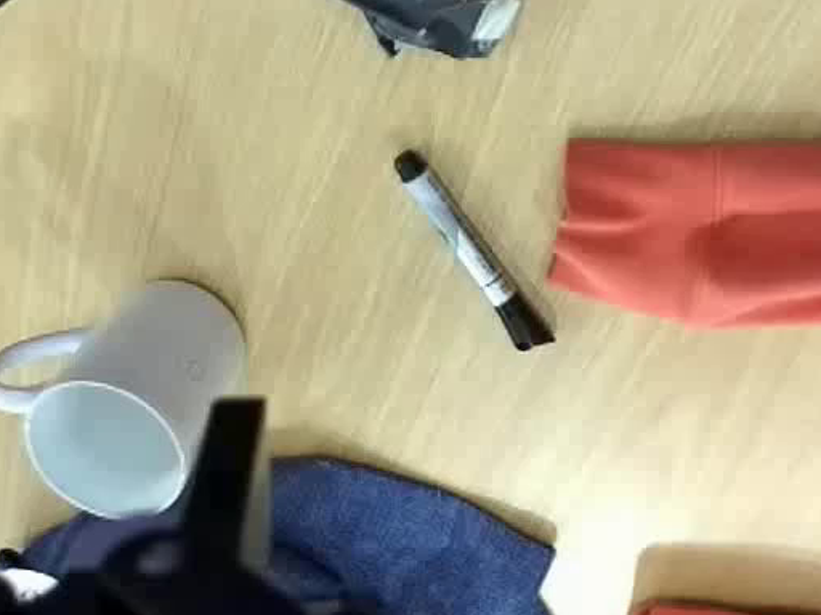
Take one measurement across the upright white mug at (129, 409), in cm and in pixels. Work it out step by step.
True size ≈ 14.2 cm
Edges: (27, 456), (247, 356)
Size in pixels = √((247 − 27)² + (456 − 356)²) = 242 px
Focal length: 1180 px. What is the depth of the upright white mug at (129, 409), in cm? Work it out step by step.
Distance from the camera = focal length × true size ÷ size in pixels = 1180 × 14.2 ÷ 242 = 69.2 cm
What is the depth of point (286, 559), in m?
0.77
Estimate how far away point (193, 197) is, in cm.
66.7
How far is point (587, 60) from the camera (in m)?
0.58
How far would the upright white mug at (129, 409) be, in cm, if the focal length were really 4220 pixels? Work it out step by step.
Distance from the camera = focal length × true size ÷ size in pixels = 4220 × 14.2 ÷ 242 = 247.6 cm
